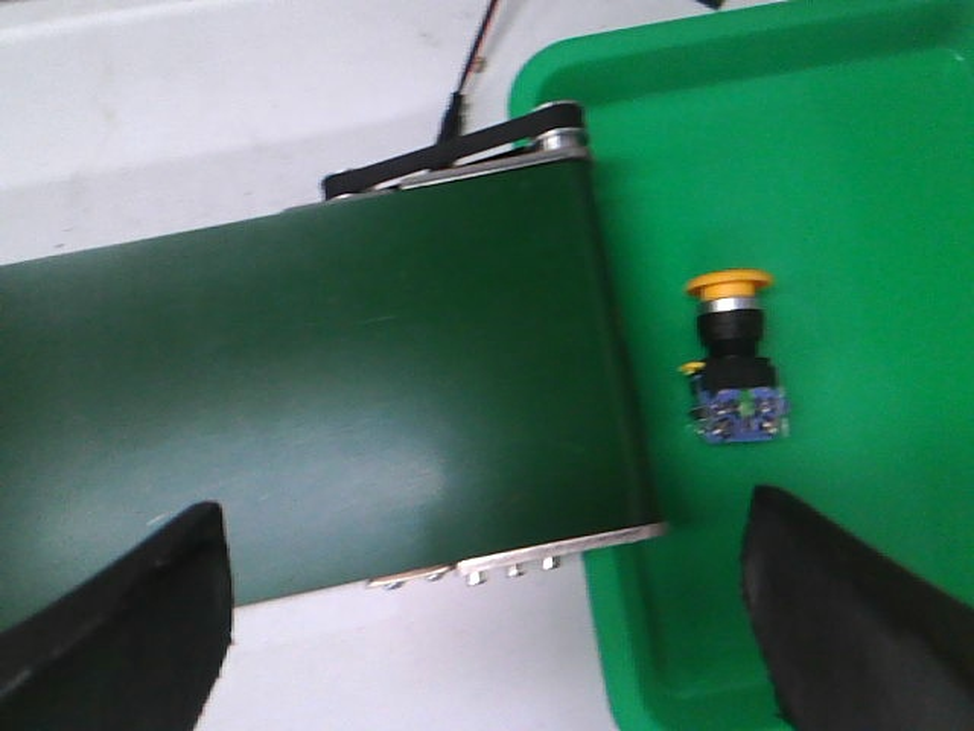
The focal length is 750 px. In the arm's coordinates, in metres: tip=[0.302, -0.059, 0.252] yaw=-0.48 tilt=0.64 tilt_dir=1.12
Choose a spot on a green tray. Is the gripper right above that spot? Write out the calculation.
Green tray: pixel (793, 137)
Going straight down, the gripper lands at: (510, 559)
Error right in the image ~ 0.147 m
Error up in the image ~ 0.201 m
Image right, in the arm's axes = (cos(yaw), sin(yaw)) = (cos(-0.48), sin(-0.48)) = (0.887, -0.462)
Image up, in the arm's axes = (-sin(yaw), cos(yaw)) = (0.462, 0.887)
Move = error right * image right + error up * image up = 0.147 * (0.887, -0.462) + 0.201 * (0.462, 0.887) = (0.223, 0.110) m
New position = tip + move = (0.302, -0.059) + (0.223, 0.110) = (0.525, 0.051) m
Distance to move = sqrt(0.223**2 + 0.110**2) = 0.249 m
Lined up (within 0.02 m)? 0.249 >= 0.02, so no
